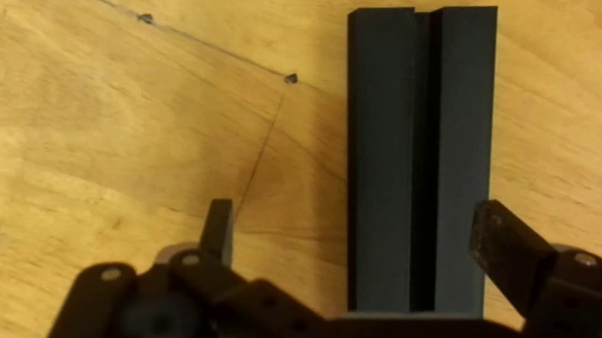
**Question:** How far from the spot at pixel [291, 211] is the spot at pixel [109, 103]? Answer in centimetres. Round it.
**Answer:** approx 10 centimetres

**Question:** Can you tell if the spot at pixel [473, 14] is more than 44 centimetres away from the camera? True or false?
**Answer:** False.

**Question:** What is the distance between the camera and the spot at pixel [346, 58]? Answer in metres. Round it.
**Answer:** Its depth is about 0.21 metres.

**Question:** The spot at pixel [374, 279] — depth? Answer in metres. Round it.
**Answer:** About 0.21 metres.

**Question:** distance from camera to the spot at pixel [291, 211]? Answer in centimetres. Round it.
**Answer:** The spot at pixel [291, 211] sits about 22 centimetres away.

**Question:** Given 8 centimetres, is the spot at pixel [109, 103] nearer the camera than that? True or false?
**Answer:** False.

